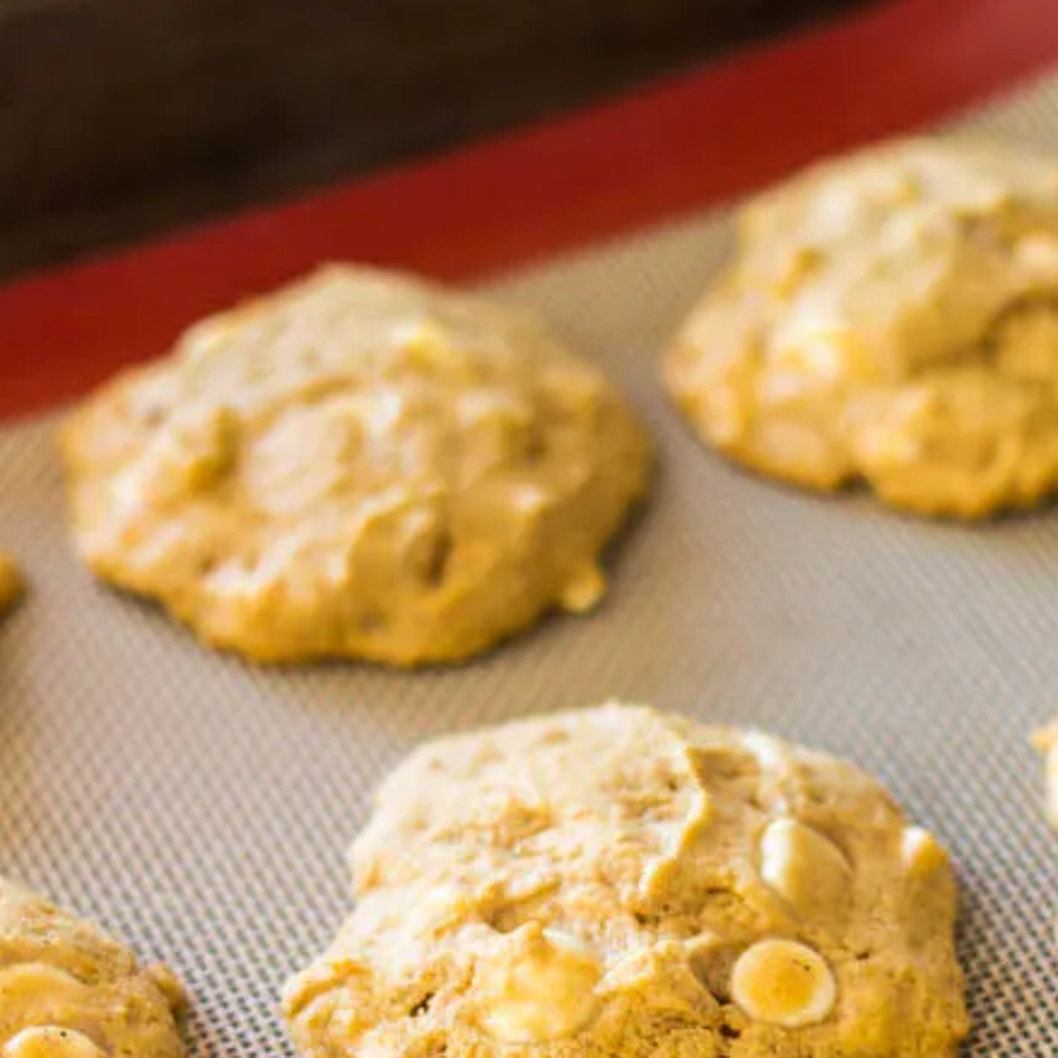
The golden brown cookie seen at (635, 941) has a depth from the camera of 38.5 centimetres.
